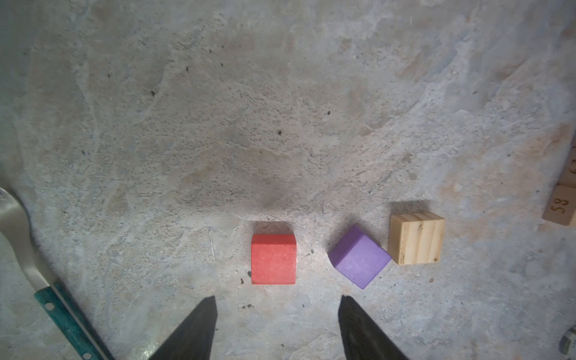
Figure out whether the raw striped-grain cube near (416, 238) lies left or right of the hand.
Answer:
From what I can see, right.
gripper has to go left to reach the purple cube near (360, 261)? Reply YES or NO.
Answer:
NO
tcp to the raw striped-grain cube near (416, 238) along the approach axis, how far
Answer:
I'd say 45 mm.
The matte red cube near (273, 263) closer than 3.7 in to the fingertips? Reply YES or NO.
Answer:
YES
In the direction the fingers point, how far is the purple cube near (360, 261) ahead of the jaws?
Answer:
That'd be 41 mm.
